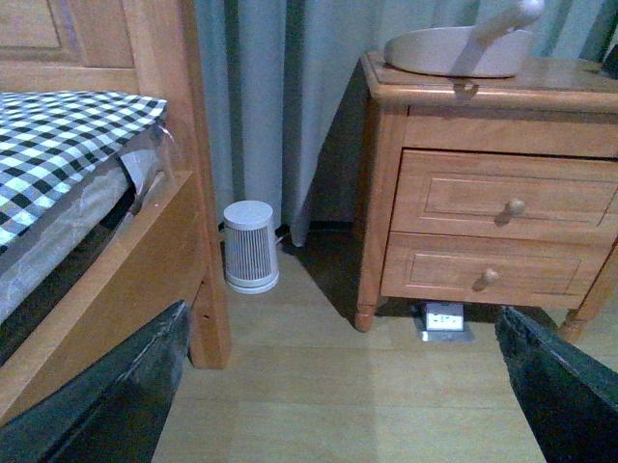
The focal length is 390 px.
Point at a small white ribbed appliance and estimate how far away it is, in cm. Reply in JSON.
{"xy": [252, 267], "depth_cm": 87.7}
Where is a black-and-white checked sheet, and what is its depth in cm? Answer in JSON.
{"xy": [59, 134], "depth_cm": 31.2}
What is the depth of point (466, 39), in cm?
54.3
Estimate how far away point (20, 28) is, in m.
0.43
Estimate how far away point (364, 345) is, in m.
0.79
